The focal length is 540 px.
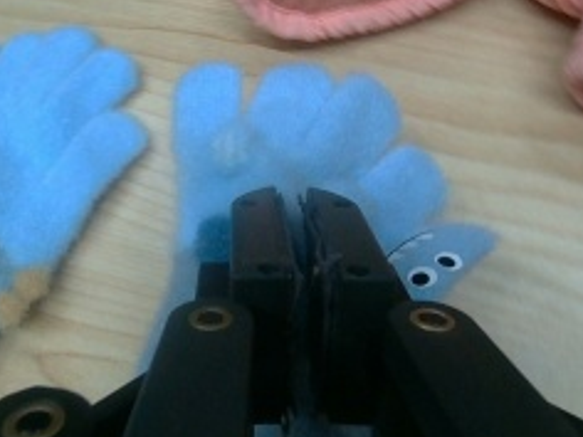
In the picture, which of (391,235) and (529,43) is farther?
(529,43)

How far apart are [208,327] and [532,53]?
16.8 centimetres

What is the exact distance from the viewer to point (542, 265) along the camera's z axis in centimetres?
15.6

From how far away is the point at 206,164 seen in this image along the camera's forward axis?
15.6 centimetres

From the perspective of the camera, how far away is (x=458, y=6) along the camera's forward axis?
20.2 centimetres

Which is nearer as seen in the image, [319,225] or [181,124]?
[319,225]

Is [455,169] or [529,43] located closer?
[455,169]

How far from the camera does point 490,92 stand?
18.3cm

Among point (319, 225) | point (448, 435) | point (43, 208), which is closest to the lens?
point (448, 435)

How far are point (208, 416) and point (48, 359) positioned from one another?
0.361 ft

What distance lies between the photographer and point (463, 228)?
0.146 meters

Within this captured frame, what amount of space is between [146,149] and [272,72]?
0.049 metres

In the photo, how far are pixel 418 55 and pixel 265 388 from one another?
0.484 feet

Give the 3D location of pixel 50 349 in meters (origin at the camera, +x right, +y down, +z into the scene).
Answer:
(-0.068, 0.037, 0.145)

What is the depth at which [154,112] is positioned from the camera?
182 millimetres

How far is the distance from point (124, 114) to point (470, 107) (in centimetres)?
11.4

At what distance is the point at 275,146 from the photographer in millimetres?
148

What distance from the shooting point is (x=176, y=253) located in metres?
0.156

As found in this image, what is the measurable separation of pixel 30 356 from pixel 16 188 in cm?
5.1

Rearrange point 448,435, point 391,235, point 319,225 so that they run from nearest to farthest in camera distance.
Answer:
point 448,435 → point 319,225 → point 391,235

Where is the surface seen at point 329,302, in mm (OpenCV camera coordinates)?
(5, 12, 78)

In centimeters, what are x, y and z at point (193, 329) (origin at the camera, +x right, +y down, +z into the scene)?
(-1.3, 1.4, 6.8)

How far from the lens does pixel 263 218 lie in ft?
0.310
